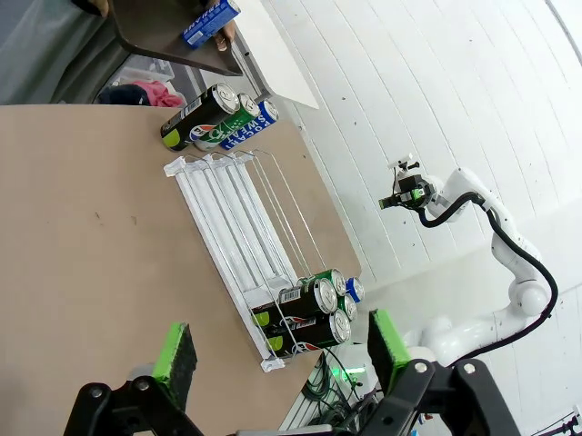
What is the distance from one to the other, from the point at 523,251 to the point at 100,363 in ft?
3.212

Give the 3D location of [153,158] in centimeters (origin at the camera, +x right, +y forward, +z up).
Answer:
(-21.5, 48.1, 9.9)

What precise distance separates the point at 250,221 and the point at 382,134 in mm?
1556

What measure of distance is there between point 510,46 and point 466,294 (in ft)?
5.353

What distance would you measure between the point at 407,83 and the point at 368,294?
4.679ft

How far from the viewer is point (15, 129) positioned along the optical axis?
28.0 cm

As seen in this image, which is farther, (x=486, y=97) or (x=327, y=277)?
(x=486, y=97)

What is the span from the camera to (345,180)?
211.0cm

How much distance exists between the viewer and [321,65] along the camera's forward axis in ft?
6.478

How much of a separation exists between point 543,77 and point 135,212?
2.255 m

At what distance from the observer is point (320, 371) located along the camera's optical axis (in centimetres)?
94.4

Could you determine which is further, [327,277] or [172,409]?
[327,277]

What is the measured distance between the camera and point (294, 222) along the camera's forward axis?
81.8 cm

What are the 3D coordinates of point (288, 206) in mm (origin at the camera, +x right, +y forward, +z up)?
(-3, 829, 38)

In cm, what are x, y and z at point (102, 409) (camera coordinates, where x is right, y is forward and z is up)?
(-6.3, 8.4, -6.3)

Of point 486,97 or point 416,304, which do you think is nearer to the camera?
point 486,97

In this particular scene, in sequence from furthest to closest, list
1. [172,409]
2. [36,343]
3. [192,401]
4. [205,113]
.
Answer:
[205,113] → [192,401] → [36,343] → [172,409]

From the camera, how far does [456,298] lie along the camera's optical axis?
6.388 feet

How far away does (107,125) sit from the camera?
0.416 meters

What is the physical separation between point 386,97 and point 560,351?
2225mm

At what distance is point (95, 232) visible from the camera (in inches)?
13.80

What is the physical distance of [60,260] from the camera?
29.8 centimetres

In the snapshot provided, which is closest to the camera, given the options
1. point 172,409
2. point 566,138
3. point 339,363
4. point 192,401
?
point 172,409
